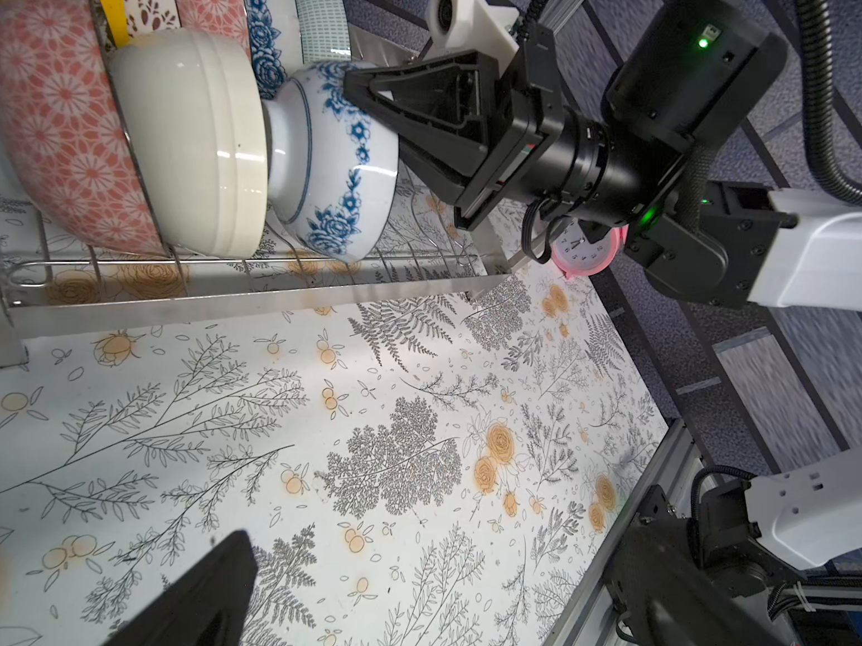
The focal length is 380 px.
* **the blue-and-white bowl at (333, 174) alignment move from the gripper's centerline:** 0.053 metres left / 0.068 metres up.
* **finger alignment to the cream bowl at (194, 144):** 0.110 metres left / 0.082 metres up.
